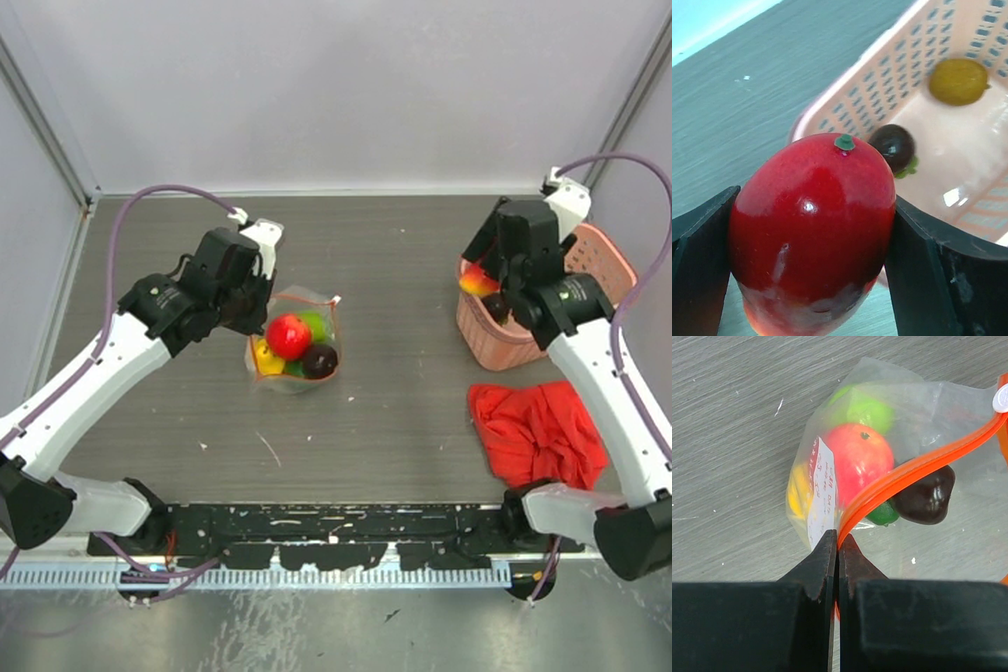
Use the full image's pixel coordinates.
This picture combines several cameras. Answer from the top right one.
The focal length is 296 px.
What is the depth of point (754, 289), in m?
0.107
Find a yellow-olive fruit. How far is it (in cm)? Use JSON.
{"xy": [958, 80], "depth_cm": 36.2}
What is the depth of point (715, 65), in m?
0.534
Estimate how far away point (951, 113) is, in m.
0.399
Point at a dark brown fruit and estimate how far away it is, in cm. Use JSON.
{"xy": [892, 146], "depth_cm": 35.5}
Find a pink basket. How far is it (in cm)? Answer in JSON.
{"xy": [967, 140], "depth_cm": 38.6}
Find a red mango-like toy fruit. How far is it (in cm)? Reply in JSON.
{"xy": [812, 228], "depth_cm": 9.5}
